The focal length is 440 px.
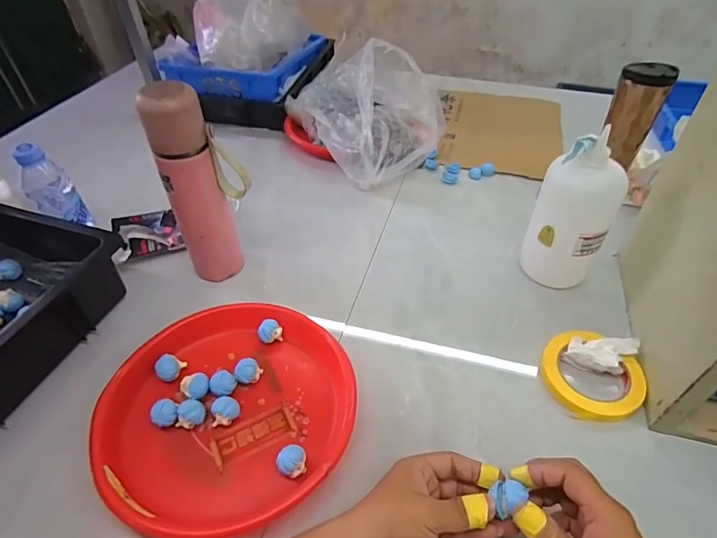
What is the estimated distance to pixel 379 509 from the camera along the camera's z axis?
345 mm

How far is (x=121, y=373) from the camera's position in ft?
1.59

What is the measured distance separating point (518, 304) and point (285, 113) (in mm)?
578

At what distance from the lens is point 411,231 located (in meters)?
0.69

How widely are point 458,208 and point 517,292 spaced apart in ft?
0.63

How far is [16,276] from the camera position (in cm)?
61.1

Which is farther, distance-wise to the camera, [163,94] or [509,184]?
[509,184]

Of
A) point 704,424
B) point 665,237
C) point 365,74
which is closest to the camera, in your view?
point 704,424

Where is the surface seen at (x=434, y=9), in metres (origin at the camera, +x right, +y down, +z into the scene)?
(0.336, -1.145, 1.938)

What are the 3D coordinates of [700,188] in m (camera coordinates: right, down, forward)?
(0.361, -0.085, 0.451)

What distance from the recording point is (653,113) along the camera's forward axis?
0.67m

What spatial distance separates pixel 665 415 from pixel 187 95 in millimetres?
586

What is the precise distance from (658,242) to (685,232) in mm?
59

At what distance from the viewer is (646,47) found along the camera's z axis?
181.2 cm

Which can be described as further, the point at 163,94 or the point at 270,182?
the point at 270,182

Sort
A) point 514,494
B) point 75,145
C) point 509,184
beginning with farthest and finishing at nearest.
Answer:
1. point 75,145
2. point 509,184
3. point 514,494

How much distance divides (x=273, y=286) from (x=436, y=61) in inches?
71.67

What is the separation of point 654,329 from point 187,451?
52.2cm

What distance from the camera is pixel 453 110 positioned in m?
0.96

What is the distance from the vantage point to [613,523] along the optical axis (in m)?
0.31

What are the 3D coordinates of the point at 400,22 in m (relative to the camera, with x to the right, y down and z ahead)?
(0.197, -1.126, 2.010)

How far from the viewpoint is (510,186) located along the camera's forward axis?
76.6cm

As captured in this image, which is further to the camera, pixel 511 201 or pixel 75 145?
pixel 75 145
